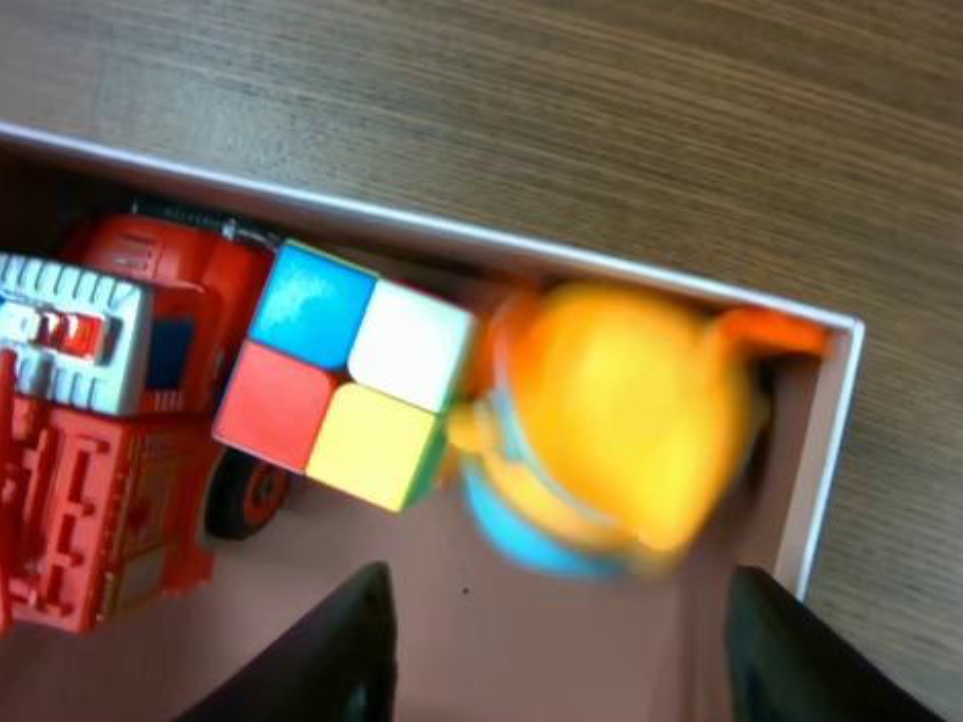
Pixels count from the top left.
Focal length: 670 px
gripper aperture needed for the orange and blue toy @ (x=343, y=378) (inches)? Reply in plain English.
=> To grasp the orange and blue toy @ (x=343, y=378), the gripper must open about 1.9 in.
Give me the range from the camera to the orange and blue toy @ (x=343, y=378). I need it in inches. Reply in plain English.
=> The orange and blue toy @ (x=343, y=378) is at a depth of 6.0 in.
